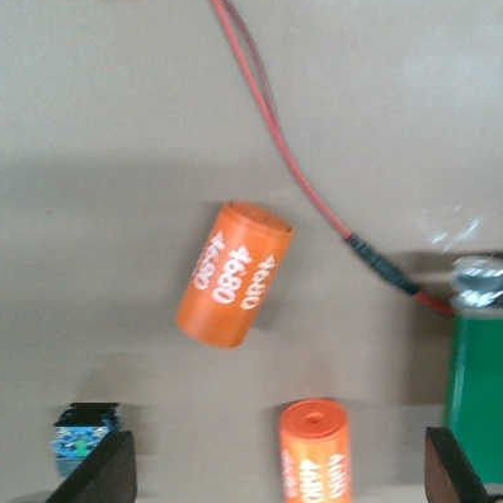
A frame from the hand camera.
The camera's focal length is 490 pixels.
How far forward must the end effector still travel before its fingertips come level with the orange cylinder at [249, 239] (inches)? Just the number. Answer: 4.6
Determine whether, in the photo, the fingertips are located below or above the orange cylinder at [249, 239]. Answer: below
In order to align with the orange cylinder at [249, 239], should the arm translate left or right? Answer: left
